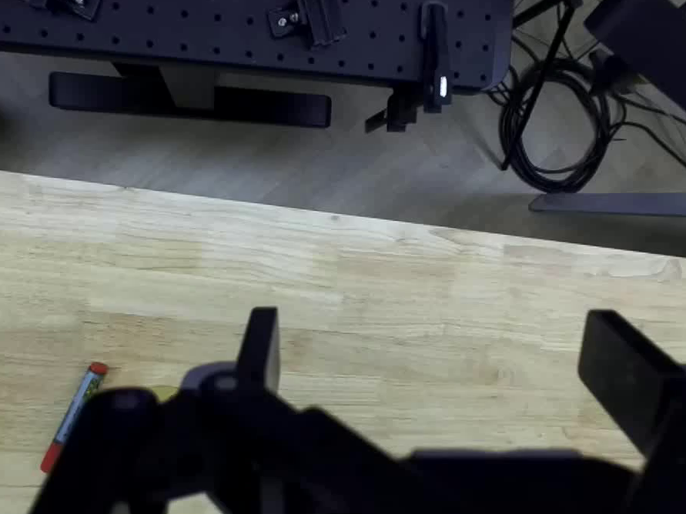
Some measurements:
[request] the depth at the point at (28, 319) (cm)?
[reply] 59.0
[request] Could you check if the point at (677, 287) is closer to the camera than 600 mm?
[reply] No
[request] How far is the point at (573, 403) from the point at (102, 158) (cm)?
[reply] 113.1
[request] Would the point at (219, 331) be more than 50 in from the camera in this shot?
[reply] No
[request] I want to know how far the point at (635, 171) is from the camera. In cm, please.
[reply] 164.7
